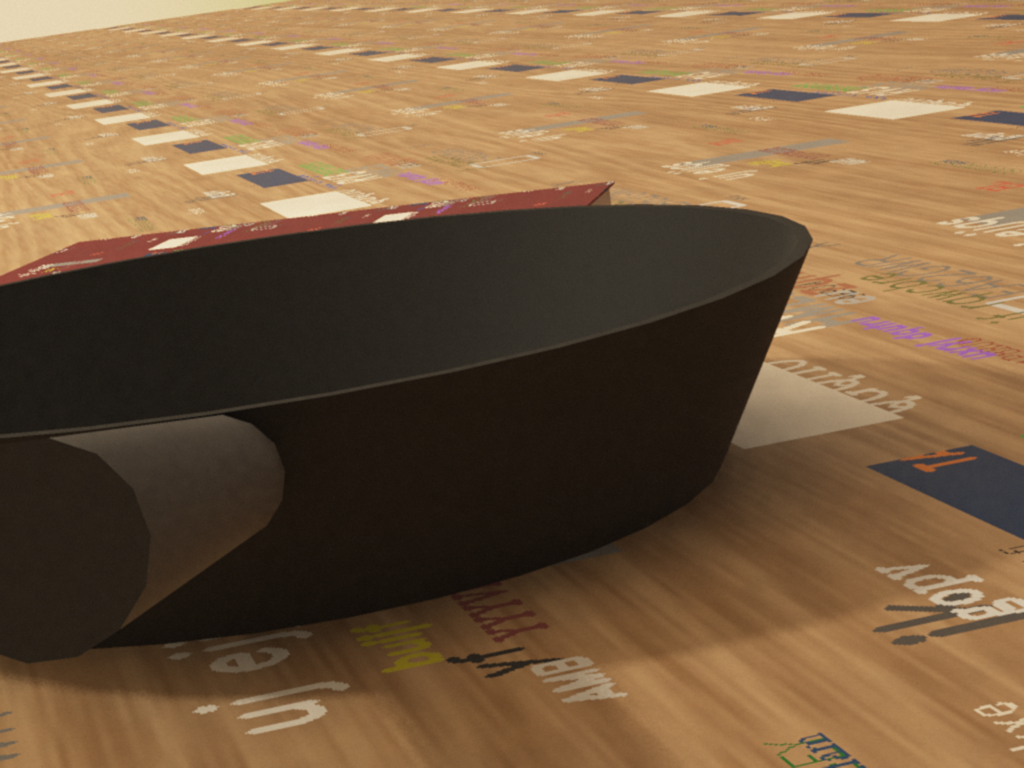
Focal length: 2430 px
Relative to the camera, is the spot at (197,56) nearer than the spot at (119,722)? -> nope
what depth is the spot at (1022,38) at -> about 59.3 inches
The spot at (31,730) is how far from the camera? -> about 15.6 inches
Please tell me the depth of the spot at (940,737) as seen from the camera. -> about 13.2 inches
Camera-to-spot at (501,346) range? -> about 23.9 inches
From this vantage point, how far off is the spot at (927,311)? -> about 25.6 inches
